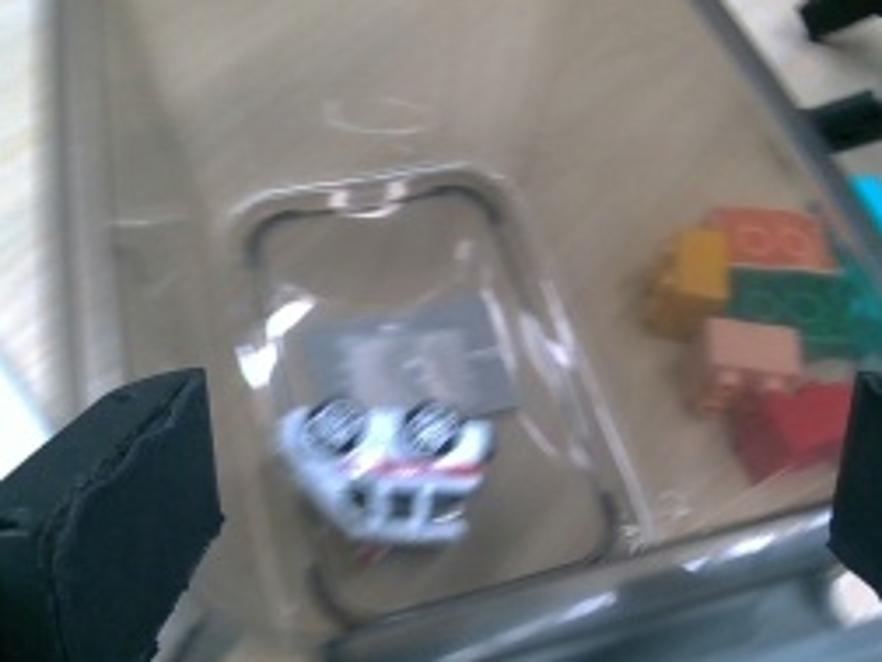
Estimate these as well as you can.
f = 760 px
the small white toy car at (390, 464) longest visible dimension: 5.6 cm
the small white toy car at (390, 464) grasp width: 4.0 cm
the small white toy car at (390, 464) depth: 22.1 cm
